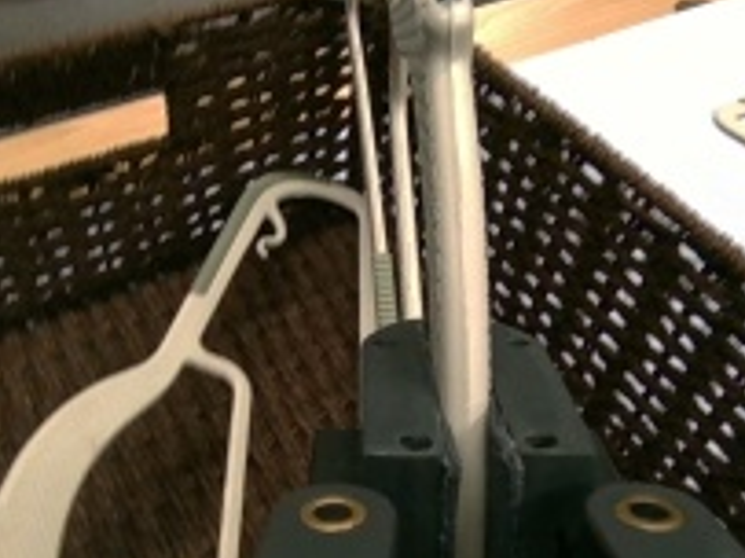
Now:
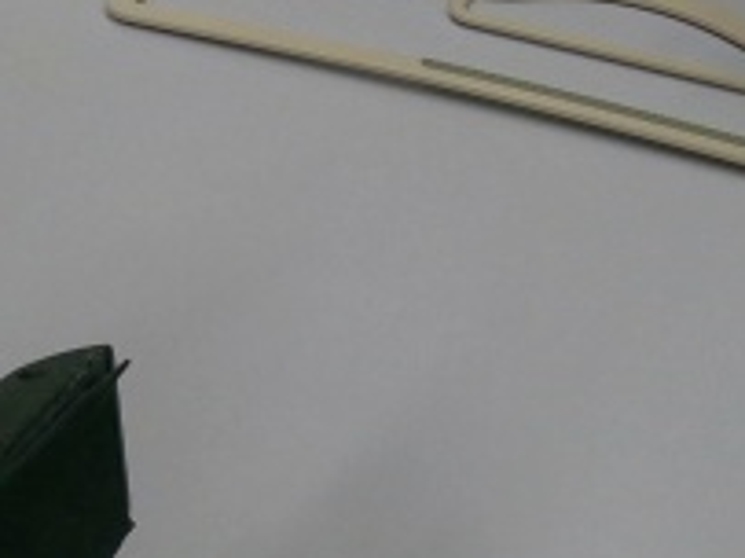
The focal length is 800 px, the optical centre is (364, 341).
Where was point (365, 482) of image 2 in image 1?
out of view
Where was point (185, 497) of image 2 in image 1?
out of view
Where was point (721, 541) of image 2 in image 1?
out of view
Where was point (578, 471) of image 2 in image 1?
out of view
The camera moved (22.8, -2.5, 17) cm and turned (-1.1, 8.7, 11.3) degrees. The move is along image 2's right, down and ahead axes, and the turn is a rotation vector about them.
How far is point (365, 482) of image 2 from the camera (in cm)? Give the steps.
Match in image 1: out of view, so can't triangulate
Estimated depth ≈ 19.2 cm
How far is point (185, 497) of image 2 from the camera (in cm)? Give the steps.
Match in image 1: out of view, so can't triangulate
Estimated depth ≈ 18.6 cm
